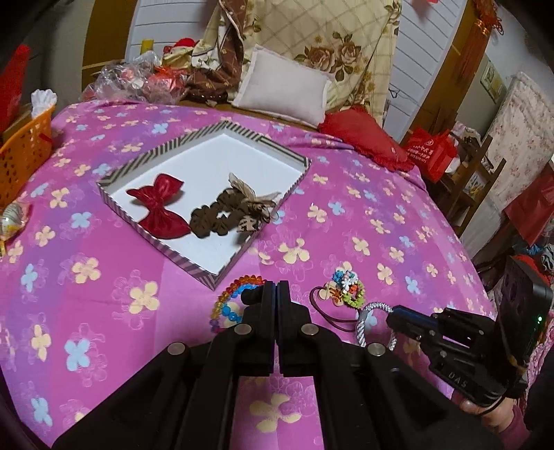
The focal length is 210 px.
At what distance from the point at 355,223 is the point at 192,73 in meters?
0.843

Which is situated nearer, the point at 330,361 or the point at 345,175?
the point at 330,361

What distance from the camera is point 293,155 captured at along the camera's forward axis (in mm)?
428

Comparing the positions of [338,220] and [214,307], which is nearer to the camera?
[214,307]

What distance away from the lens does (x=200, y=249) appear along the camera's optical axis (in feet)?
0.810

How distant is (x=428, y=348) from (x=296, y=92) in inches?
37.48

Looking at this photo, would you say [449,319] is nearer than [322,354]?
No

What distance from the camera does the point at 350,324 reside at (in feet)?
0.785

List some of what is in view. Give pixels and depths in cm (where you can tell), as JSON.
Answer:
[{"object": "red cushion", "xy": [366, 139], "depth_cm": 70.9}, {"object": "brown scrunchie", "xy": [221, 214], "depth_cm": 28.1}, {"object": "beaded bracelet", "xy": [224, 304]}, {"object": "striped box", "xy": [292, 185]}, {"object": "white pillow", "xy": [284, 88], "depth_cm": 75.5}, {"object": "orange basket", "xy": [24, 156]}]

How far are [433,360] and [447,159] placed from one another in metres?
1.301

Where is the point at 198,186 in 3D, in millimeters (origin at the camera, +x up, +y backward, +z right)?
(74, -317, -125)

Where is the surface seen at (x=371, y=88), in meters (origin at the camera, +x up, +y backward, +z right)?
(0.715, -0.801, 0.467)

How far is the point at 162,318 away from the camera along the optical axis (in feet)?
0.589

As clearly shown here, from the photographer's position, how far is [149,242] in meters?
0.229

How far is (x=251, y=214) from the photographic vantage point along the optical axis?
0.261m

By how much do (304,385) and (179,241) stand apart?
0.219 meters

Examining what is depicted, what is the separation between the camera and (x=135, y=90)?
55.9 centimetres

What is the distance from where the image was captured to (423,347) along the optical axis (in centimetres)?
13.0
